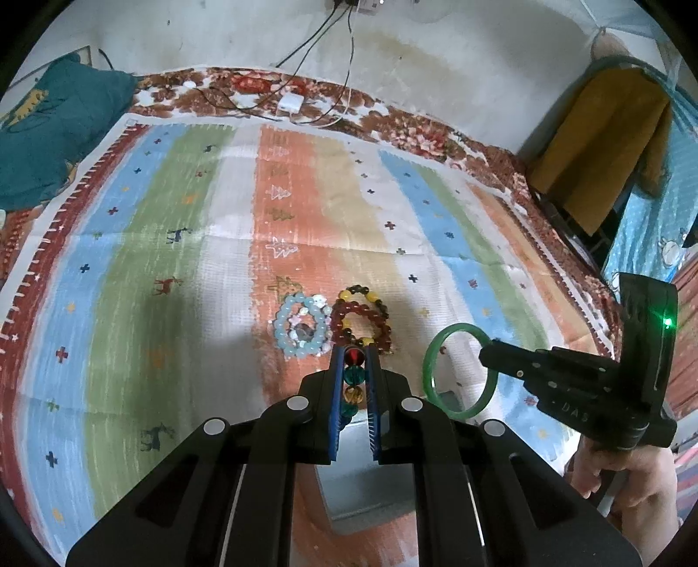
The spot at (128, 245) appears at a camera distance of 24.9 centimetres.
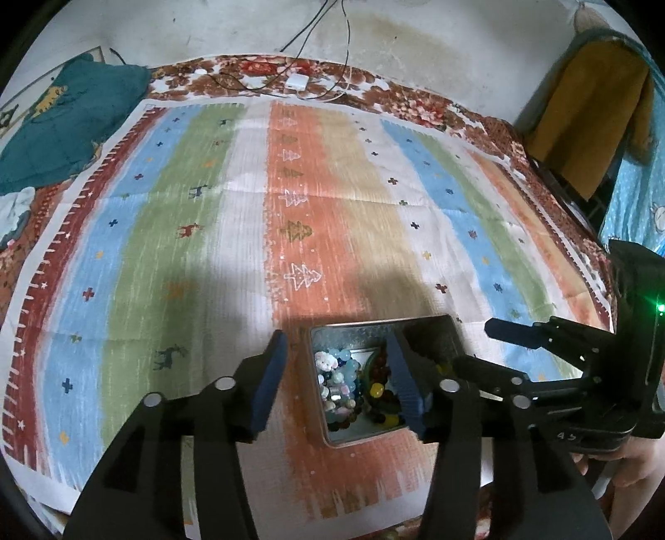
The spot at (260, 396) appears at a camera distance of 7.5 centimetres.
